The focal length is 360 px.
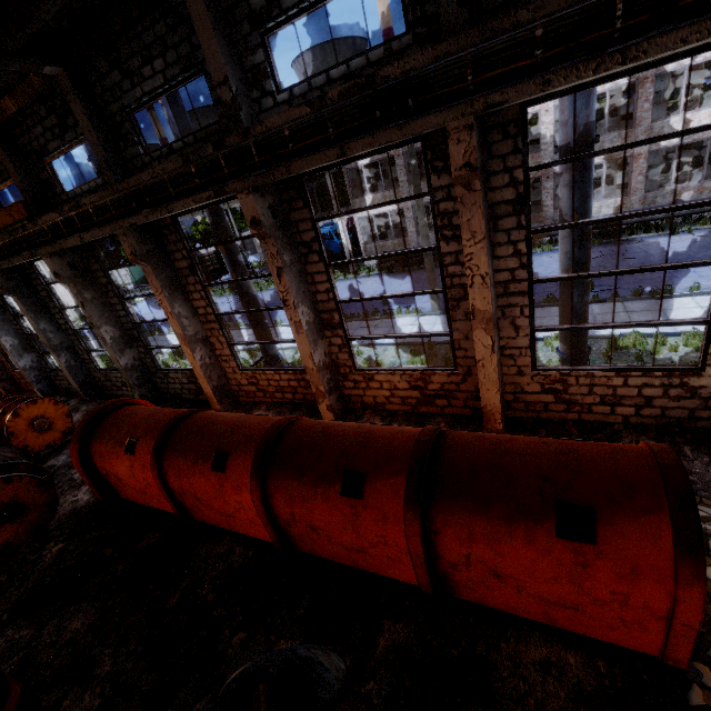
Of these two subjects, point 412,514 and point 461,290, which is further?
point 461,290

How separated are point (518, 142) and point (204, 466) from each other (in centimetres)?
835

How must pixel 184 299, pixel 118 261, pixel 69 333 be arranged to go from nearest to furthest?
pixel 184 299, pixel 69 333, pixel 118 261

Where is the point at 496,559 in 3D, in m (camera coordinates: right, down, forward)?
(1.85, 2.68, 4.67)

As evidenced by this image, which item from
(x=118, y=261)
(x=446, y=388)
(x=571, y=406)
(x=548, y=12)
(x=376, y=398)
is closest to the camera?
(x=548, y=12)

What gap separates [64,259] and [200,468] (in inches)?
395

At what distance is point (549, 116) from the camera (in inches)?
801

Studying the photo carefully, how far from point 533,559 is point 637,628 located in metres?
1.35

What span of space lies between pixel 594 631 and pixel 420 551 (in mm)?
2314

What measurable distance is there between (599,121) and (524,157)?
48.8 meters

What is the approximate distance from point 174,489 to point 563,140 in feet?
34.8

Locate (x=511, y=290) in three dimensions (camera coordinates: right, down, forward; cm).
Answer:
(320, -133, 729)

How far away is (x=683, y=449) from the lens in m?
6.82

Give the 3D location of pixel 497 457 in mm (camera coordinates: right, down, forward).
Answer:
(1994, 1431, 5004)

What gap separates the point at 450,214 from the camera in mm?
7059

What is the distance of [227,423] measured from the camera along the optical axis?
7652 millimetres

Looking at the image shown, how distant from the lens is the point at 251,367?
1205cm

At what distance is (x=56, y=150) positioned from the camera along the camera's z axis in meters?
10.6

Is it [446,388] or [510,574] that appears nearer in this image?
[510,574]

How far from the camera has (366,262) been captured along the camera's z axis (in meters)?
29.6

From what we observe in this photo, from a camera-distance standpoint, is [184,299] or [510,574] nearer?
[510,574]

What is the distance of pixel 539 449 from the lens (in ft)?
16.2

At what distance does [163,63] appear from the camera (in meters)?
7.94
